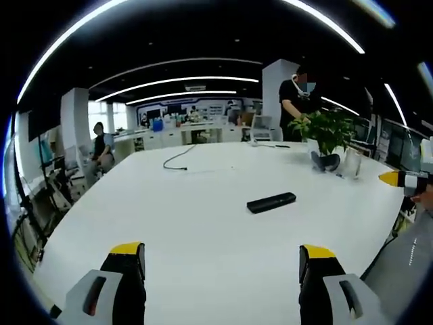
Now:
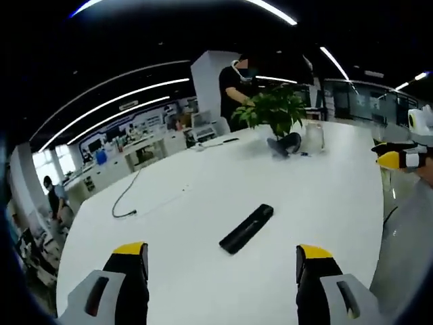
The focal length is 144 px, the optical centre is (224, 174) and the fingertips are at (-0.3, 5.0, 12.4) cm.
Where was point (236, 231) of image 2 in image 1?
[263, 200]
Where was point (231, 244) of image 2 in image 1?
[256, 208]
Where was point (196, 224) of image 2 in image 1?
[234, 189]
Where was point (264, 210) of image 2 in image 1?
[289, 196]
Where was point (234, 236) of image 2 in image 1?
[261, 203]
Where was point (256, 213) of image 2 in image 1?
[282, 195]
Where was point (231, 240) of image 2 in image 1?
[257, 205]
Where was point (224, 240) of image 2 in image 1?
[252, 203]
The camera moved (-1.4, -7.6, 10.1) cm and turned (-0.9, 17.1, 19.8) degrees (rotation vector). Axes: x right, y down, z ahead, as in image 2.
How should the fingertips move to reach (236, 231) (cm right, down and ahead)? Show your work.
In image 1: (263, 200)
Lens distortion: too large to triangulate
Estimated depth ~ 28.6 cm
Right of the camera ~ 2.6 cm
Down from the camera ~ 12.2 cm
Offset = (right, down, depth) - fingertips = (2.6, 12.2, 28.6) - (-0.3, 5.0, 12.4) = (2.9, 7.2, 16.2) cm
Between the fingers? no
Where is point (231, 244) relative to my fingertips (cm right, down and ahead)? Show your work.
In image 1: (256, 208)
Lens distortion: too large to triangulate
Estimated depth ~ 25.8 cm
Right of the camera ~ 1.5 cm
Down from the camera ~ 13.9 cm
Offset = (right, down, depth) - fingertips = (1.5, 13.9, 25.8) - (-0.3, 5.0, 12.4) = (1.8, 8.9, 13.4) cm
Between the fingers? no
